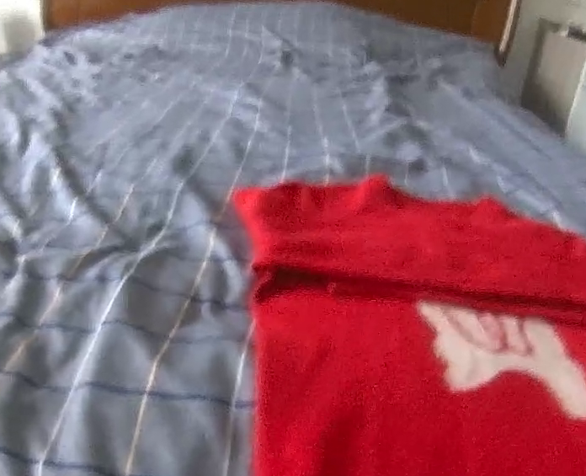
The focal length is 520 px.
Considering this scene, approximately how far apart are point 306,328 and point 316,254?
3.50 inches

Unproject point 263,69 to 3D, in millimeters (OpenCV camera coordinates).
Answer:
(-73, -417, 1227)

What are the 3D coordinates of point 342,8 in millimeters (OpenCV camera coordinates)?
(152, -791, 1645)

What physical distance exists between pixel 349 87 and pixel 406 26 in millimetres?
761

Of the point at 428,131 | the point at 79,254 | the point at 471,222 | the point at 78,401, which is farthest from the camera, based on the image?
the point at 428,131

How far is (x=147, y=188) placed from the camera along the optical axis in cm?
50.6

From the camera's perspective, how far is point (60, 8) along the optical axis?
1.812m

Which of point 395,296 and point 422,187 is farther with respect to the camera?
point 422,187

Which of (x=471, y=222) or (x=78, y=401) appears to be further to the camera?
(x=471, y=222)

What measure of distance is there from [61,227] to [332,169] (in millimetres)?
309

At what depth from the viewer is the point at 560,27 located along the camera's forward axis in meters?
1.888

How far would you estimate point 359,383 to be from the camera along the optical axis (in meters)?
0.285

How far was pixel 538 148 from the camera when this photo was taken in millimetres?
868

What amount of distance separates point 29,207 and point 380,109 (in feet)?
2.116

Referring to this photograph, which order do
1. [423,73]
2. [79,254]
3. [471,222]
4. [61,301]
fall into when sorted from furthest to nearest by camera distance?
[423,73]
[471,222]
[79,254]
[61,301]

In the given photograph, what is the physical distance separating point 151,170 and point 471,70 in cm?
130.4

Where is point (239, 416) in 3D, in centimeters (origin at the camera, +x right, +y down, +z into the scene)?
(-2.9, 9.4, 26.3)

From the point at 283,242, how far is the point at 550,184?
506mm

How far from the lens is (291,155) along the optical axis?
641mm

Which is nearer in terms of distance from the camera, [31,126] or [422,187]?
[422,187]

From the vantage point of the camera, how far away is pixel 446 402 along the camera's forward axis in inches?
10.99

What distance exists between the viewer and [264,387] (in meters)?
0.274

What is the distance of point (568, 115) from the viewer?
1676mm
